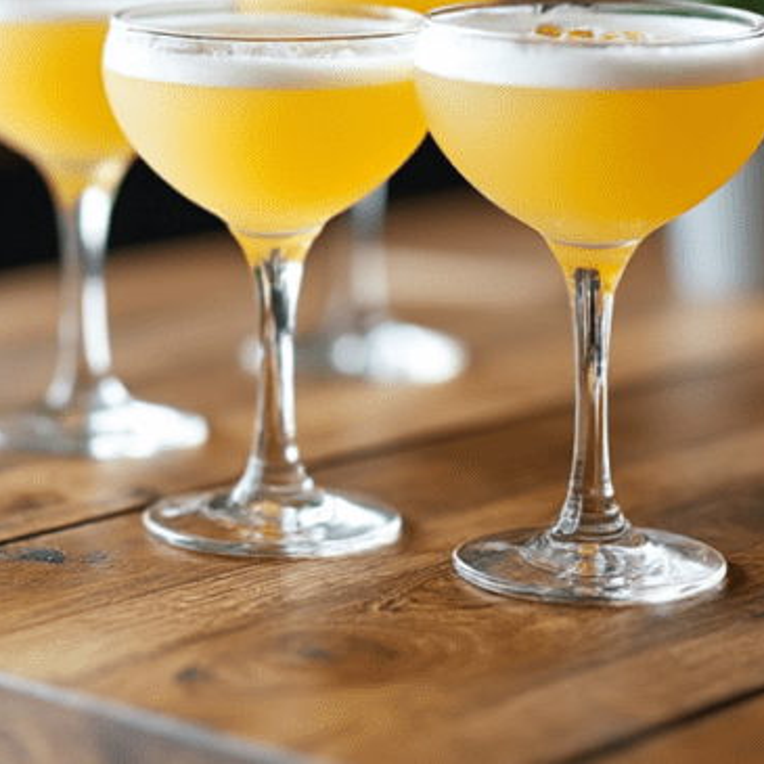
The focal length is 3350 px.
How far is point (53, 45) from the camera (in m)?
0.975
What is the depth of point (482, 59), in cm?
83.4
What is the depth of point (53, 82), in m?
0.980
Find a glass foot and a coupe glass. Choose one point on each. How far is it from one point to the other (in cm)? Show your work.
Glass foot: pixel (591, 568), depth ≈ 85.2 cm
Coupe glass: pixel (591, 204), depth ≈ 84.0 cm
Difference in the image plane ≈ 9.3 cm
Depth difference = 85.2 − 84.0 = 1.2 cm
Distance = √(difference in the image plane² + depth difference²) = √(9.3² + 1.2²) = 9.4 cm
